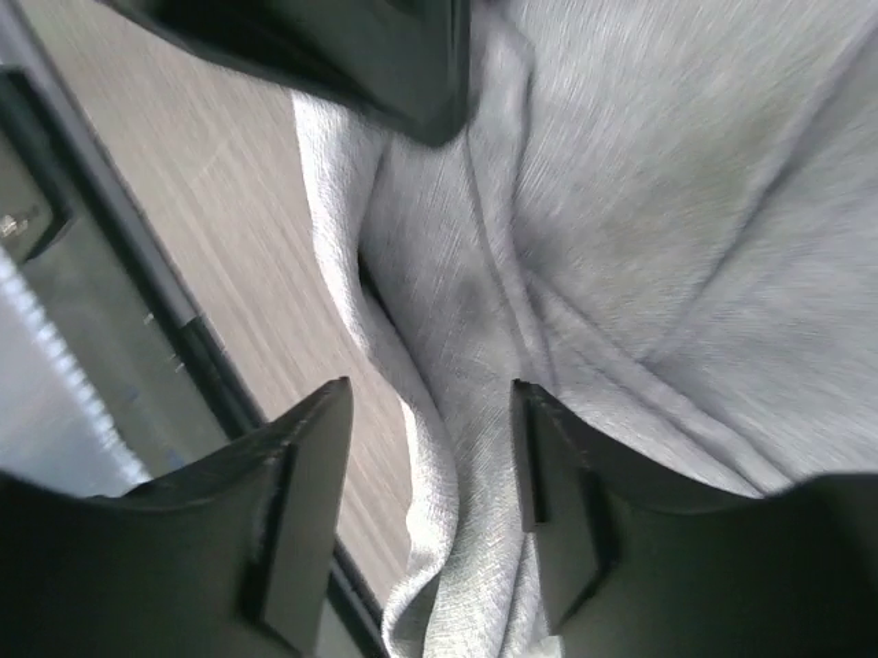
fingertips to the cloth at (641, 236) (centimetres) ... 6.9
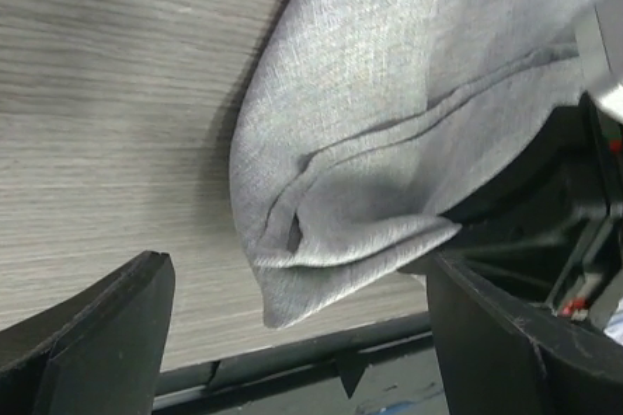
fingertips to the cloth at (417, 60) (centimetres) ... 14.1
